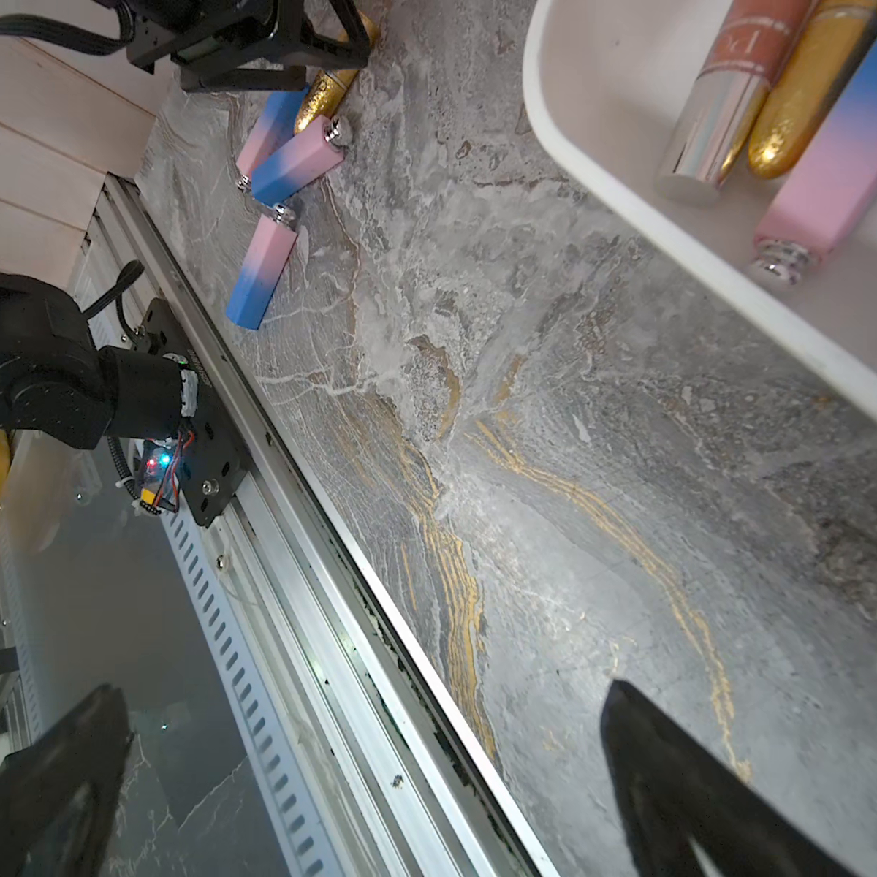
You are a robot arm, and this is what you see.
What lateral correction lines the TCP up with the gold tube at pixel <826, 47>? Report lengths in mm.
It comes to 136 mm right.
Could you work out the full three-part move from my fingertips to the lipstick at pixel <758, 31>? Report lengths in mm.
About 120 mm right, 124 mm up and 130 mm forward.
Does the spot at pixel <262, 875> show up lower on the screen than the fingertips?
Yes.
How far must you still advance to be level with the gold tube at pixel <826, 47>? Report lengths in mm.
Looks like 119 mm.
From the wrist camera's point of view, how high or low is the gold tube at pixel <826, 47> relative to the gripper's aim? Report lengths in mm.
Around 119 mm up, I think.
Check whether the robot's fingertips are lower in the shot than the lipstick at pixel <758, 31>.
Yes.
